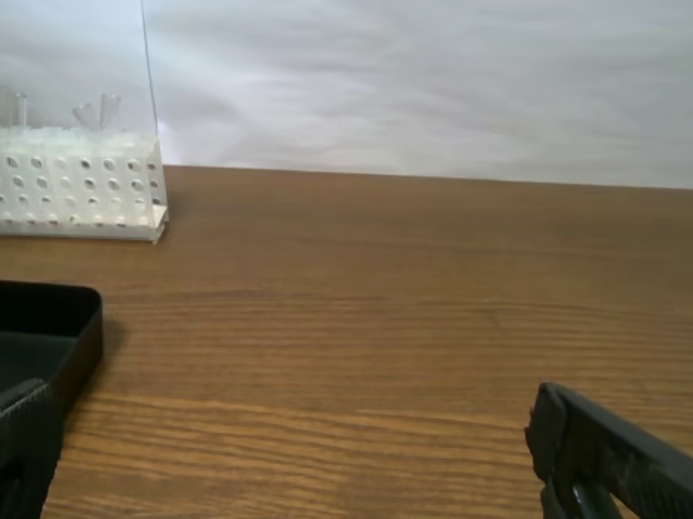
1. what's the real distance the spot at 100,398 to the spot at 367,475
173 mm
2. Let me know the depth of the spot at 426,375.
341 mm
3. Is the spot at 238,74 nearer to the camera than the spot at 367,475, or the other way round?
the spot at 367,475
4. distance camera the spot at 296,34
541 mm
